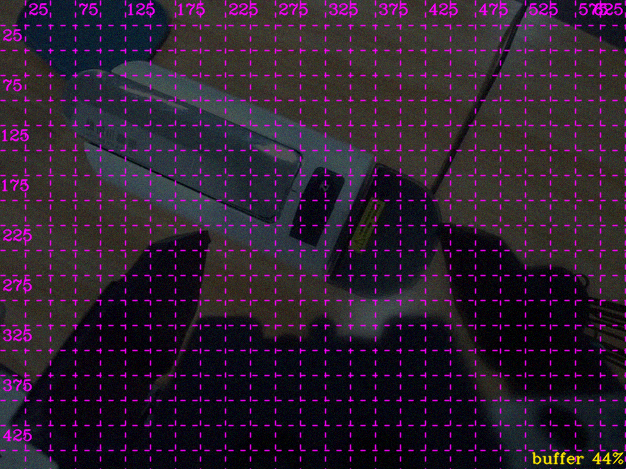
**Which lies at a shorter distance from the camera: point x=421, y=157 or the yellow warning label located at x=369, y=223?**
the yellow warning label located at x=369, y=223

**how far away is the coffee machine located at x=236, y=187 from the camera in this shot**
around 18.7cm

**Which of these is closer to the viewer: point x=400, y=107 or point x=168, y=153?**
point x=168, y=153

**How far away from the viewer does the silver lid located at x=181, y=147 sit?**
around 18.8cm

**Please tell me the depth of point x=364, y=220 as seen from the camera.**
around 23.2cm

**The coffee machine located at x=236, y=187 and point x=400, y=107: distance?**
around 29.8cm

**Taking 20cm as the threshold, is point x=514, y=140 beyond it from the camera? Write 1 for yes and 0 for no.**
1

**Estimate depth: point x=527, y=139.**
around 37.7cm

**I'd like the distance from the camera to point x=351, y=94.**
around 39.5cm

